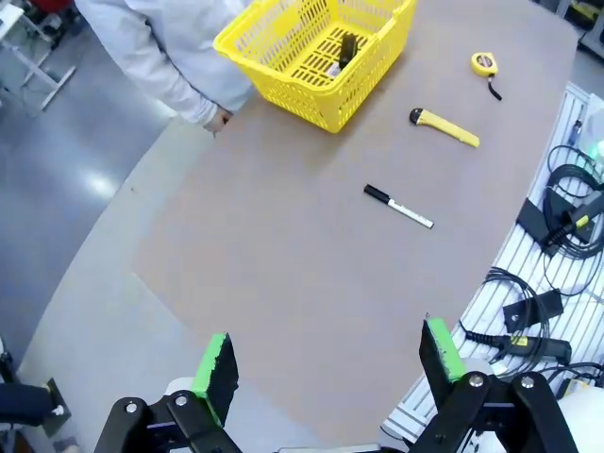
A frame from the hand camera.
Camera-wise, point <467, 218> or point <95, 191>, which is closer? point <467, 218>
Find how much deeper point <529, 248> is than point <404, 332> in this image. Close to 0.12 m.
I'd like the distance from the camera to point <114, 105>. It's 2.10 m away.
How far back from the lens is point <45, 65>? It's roughly 2.61 m from the lens.
